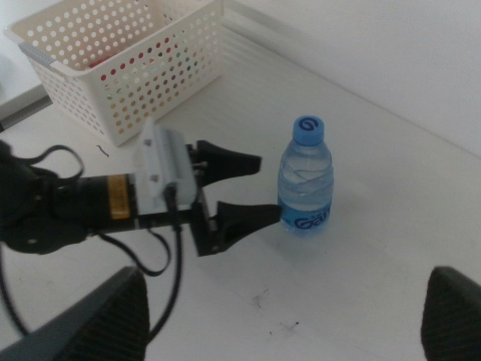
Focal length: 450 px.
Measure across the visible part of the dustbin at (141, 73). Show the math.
True size ≈ 28.3 cm
Edges: (36, 73), (221, 73)
Apparent size = 221 - 36 = 185 px
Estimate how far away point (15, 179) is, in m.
0.35
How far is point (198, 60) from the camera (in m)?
0.71
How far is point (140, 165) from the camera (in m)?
0.41
